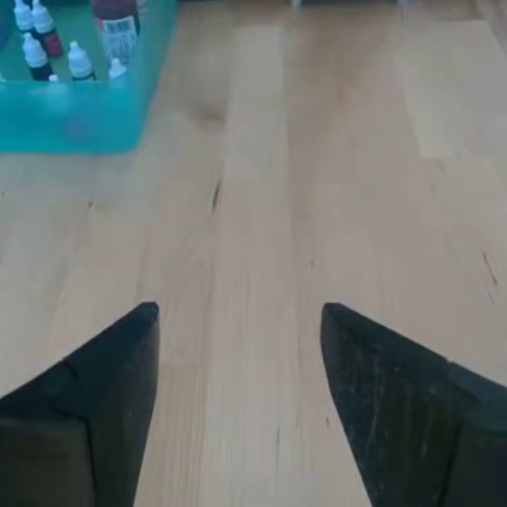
**What is the depth gap between the gripper fingertips and the bottle near (42, 21), along the approach direction only, in meters? Digits only.**
0.363

**Given the wrist camera frame, should the end effector be moved up or down to point directly at the bottle near (42, 21)?**
up

**how far left-right is the bottle near (42, 21) relative to the hand
In meters, please. Digits only. Positive means left.**
0.156

